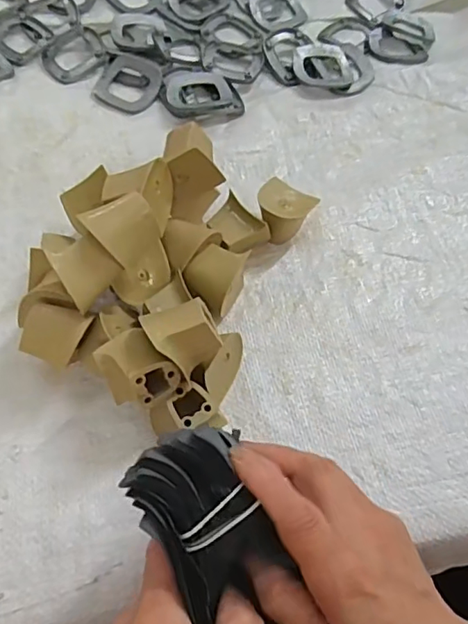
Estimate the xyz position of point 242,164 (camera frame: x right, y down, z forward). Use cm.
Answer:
(0.8, -13.4, 50.0)

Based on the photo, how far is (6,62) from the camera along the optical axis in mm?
549

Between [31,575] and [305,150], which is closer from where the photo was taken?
[31,575]

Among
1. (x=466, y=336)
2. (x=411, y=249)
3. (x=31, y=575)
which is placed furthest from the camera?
(x=411, y=249)

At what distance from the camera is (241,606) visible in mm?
244

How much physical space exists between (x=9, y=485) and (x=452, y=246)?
38.8 cm

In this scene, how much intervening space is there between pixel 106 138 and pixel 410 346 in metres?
0.326

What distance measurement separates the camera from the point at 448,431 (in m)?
0.380

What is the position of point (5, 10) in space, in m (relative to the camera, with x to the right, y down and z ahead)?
(-0.242, -0.319, 0.583)

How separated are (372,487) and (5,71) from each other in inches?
20.04

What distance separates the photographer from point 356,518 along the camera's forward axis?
257mm

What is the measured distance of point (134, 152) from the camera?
49.7cm

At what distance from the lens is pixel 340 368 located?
0.399 m

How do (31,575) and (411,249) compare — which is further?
(411,249)

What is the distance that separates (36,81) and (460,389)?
18.91 inches

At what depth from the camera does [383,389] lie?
15.48 inches

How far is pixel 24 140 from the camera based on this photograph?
49.8 cm

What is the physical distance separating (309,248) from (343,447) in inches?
6.71

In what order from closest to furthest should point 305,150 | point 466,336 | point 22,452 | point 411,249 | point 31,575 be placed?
point 31,575 → point 22,452 → point 466,336 → point 411,249 → point 305,150

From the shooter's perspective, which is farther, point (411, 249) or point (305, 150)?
point (305, 150)

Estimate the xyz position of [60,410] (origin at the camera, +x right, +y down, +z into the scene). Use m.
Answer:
(-0.119, 0.068, 0.372)

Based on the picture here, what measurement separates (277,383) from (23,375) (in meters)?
0.179

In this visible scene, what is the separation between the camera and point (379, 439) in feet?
1.223
